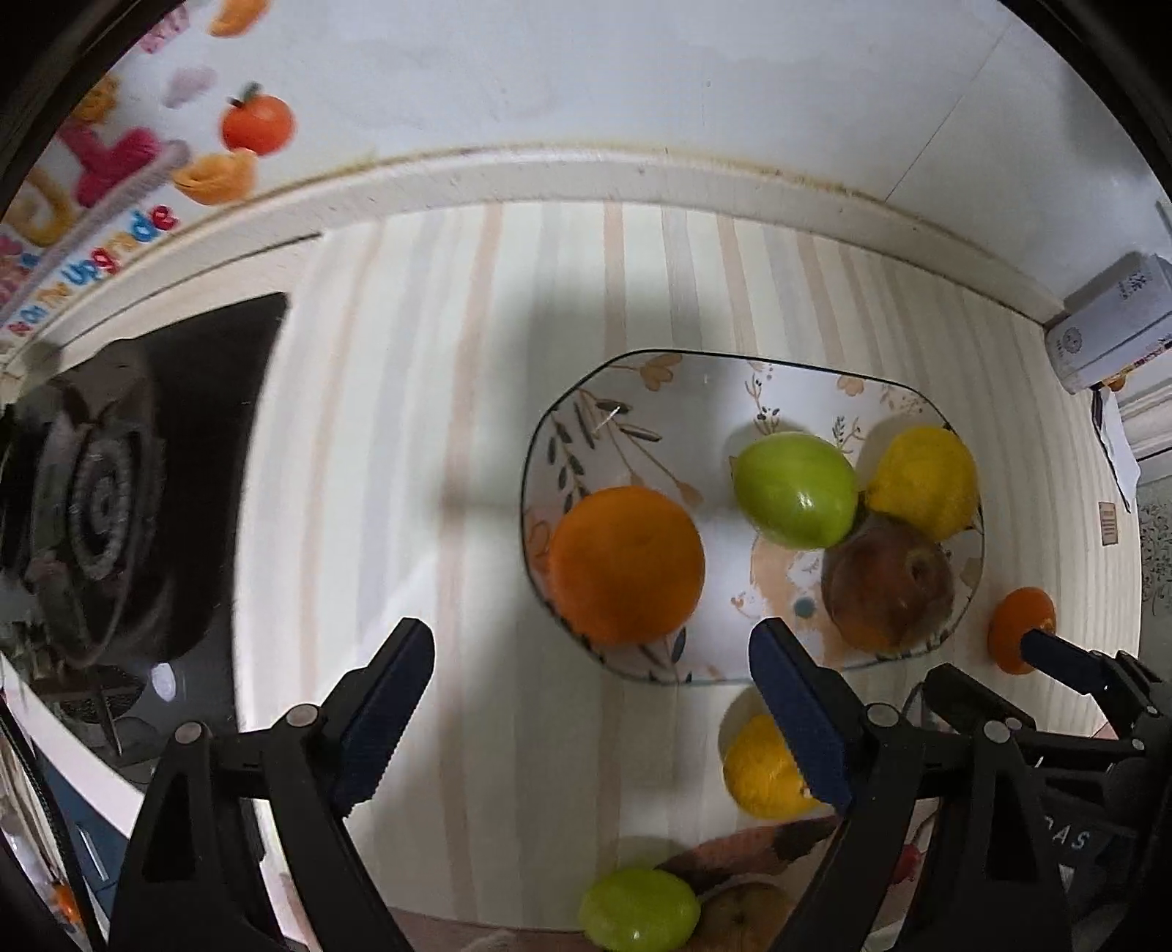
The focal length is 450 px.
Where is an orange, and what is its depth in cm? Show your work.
Location: (624, 553)
Edge pixels: (625, 486), (625, 644)
Apparent size = 644 - 486 = 158 px
True size ≈ 6.1 cm
Depth = focal length * true size / apparent size = 450 * 6.1 / 158 = 17.4 cm
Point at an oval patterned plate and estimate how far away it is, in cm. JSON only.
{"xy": [665, 421], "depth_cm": 22.4}
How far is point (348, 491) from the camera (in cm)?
22.0
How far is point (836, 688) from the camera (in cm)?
7.8
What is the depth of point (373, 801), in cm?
18.7
